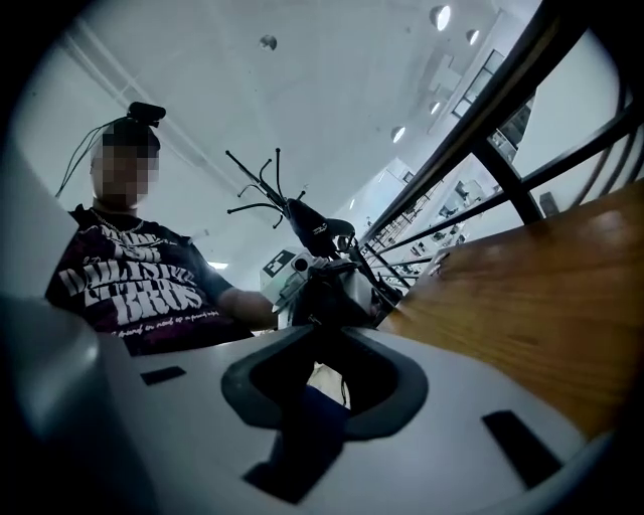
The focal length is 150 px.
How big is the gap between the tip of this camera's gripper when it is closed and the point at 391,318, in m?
0.48

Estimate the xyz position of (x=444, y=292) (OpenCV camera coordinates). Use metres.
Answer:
(0.322, 0.108, 0.353)

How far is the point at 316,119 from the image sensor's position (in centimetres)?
268.3

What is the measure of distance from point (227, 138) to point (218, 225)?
178.2 centimetres

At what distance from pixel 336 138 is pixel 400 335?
432.8 cm

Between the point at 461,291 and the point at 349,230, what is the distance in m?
0.42

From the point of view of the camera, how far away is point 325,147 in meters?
3.37

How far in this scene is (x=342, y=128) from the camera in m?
3.22

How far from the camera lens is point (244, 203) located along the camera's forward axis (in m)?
2.98

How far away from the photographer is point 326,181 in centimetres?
417.6

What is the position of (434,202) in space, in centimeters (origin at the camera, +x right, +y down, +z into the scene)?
(389.3, -182.3, 474.9)

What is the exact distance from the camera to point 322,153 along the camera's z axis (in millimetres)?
3444

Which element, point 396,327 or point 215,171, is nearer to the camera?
point 396,327

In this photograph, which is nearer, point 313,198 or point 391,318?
point 391,318

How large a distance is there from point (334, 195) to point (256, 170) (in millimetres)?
2682

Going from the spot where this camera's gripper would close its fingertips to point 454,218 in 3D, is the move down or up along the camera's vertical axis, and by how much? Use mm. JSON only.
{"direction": "up", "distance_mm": 184}

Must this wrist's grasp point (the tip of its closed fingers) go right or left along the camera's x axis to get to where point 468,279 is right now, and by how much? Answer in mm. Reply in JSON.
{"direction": "right", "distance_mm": 362}

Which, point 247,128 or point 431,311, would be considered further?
point 247,128

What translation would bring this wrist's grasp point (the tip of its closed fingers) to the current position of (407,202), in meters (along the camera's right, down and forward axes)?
(0.358, -0.273, 0.503)

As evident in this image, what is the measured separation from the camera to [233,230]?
3246 millimetres

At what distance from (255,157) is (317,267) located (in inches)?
129.16

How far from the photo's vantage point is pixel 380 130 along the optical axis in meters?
3.93

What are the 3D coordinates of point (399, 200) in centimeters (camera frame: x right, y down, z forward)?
(32.8, -23.4, 63.0)

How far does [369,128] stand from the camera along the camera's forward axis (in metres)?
3.66

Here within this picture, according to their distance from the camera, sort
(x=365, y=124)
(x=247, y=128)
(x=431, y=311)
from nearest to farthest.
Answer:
1. (x=431, y=311)
2. (x=247, y=128)
3. (x=365, y=124)

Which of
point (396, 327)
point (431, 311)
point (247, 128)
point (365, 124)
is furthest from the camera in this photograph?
point (365, 124)

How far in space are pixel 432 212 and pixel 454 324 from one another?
5.92 meters
